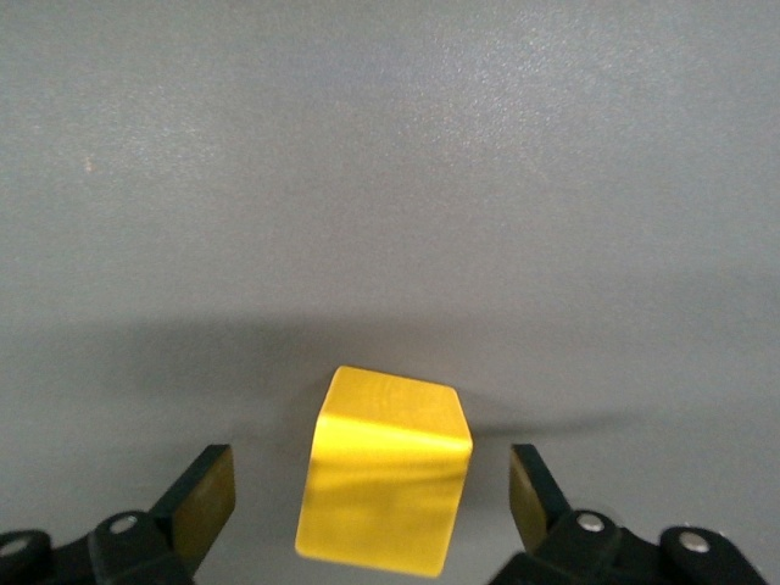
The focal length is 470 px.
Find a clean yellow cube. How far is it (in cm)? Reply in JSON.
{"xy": [391, 450], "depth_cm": 14.2}
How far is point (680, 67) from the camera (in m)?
0.179
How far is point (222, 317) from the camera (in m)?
0.190
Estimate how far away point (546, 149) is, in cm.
18.3
